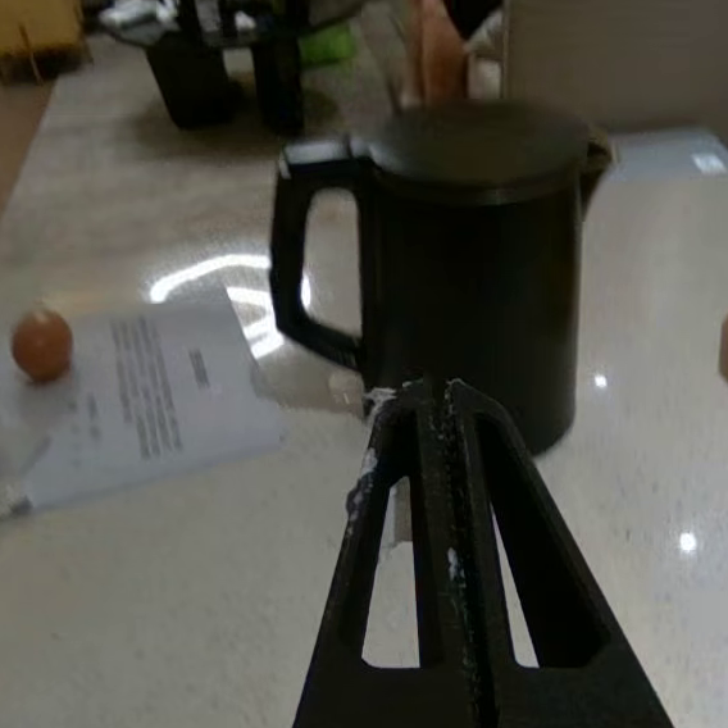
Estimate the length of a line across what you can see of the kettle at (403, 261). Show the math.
Physical size ~ 17.4 cm
Opposite edges: (271, 245), (580, 284)
Size in the image = sqrt((580 - 271)**2 + (284 - 245)**2) = 311 px
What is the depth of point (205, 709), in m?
0.402
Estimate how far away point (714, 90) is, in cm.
210.4
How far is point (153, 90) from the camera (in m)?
3.408
